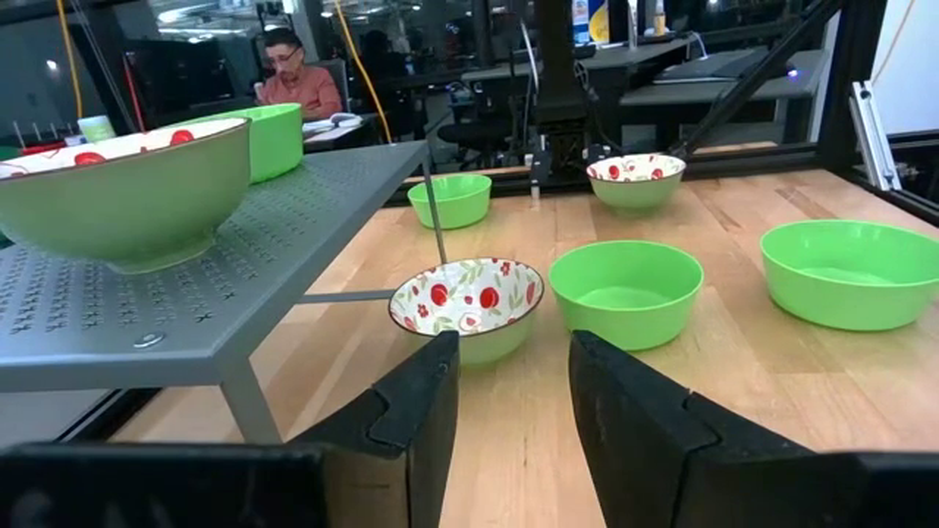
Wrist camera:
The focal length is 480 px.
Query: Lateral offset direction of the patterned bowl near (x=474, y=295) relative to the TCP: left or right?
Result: left
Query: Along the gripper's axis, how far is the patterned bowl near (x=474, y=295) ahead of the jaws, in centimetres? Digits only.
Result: 29.7
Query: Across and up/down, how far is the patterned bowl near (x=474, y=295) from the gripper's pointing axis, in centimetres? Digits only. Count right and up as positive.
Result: [-1.0, -11.2]
